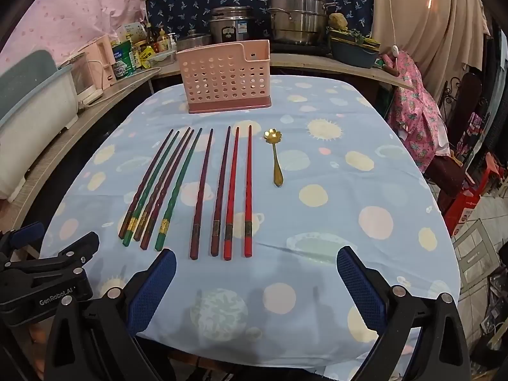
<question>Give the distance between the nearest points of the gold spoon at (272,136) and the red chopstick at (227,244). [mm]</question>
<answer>43</answer>
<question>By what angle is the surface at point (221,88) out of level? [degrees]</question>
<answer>88</answer>
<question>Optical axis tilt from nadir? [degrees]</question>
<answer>41</answer>
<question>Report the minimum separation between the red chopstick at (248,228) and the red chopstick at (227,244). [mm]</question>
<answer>12</answer>
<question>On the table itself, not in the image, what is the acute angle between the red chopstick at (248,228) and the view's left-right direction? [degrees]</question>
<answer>89</answer>
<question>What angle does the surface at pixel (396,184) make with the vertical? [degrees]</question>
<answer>90</answer>
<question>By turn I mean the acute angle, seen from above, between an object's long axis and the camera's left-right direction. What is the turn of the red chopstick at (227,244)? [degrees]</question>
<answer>89</answer>
